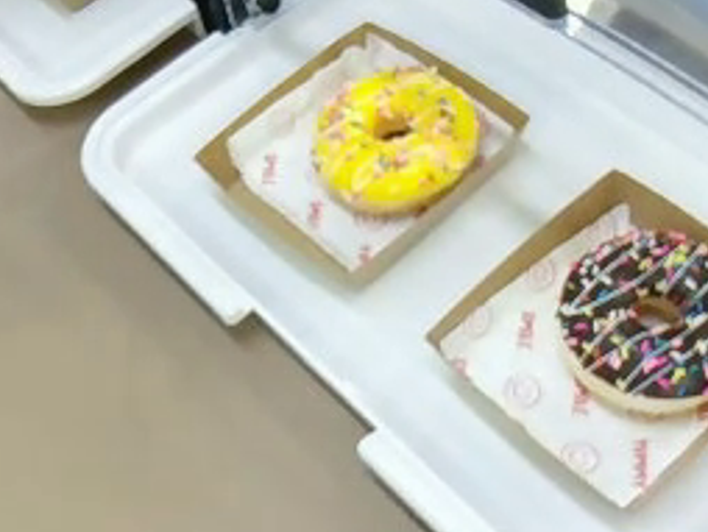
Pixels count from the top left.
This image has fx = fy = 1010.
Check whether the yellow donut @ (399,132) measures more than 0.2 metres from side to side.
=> no
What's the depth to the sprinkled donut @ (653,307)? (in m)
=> 0.459
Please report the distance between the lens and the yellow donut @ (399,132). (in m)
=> 0.553
